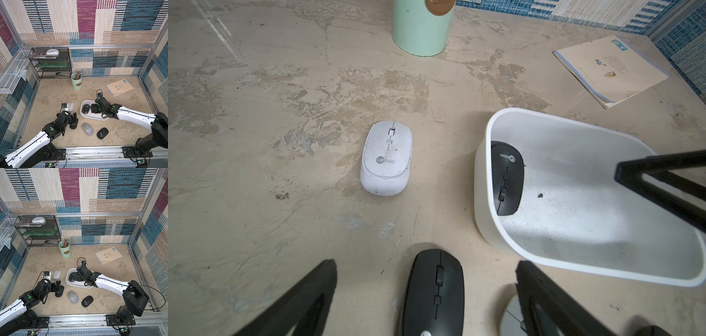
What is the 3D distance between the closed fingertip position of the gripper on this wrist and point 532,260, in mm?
111

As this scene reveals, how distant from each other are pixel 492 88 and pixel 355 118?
239mm

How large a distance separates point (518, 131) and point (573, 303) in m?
0.223

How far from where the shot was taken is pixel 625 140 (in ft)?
0.781

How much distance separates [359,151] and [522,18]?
51.1cm

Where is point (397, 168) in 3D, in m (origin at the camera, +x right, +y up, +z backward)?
(-0.035, -0.005, -0.211)

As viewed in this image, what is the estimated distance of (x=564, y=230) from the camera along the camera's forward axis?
0.799ft

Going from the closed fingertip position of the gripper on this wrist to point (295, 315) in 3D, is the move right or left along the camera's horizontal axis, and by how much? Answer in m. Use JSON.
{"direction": "left", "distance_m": 0.048}

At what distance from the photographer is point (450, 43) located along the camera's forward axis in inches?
14.56

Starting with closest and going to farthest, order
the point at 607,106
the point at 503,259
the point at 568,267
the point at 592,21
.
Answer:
the point at 568,267 → the point at 503,259 → the point at 607,106 → the point at 592,21

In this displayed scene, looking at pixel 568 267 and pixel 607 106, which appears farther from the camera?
pixel 607 106

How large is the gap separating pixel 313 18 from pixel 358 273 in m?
0.401

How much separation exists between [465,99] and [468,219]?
185mm

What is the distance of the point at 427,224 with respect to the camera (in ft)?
0.721

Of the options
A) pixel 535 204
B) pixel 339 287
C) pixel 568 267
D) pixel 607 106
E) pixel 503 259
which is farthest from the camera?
pixel 607 106

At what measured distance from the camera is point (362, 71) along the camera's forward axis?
0.301 m

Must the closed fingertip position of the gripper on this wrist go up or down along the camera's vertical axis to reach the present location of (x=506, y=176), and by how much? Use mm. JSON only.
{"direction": "up", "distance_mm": 35}

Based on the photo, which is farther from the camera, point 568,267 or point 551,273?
point 551,273

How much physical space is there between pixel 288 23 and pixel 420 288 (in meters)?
0.428

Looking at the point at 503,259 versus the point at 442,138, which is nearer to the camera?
the point at 503,259

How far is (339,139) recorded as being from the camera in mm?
246

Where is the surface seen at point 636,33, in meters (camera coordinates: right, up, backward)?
(0.613, 0.357, -0.552)

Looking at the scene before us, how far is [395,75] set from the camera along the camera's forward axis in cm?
30.9

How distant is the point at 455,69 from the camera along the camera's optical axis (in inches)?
13.42

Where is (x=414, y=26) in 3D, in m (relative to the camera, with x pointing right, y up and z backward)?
(-0.022, 0.204, -0.299)

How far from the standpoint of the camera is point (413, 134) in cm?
26.8

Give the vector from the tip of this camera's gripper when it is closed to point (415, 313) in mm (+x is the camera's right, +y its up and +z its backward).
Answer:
(-11, -70, -65)
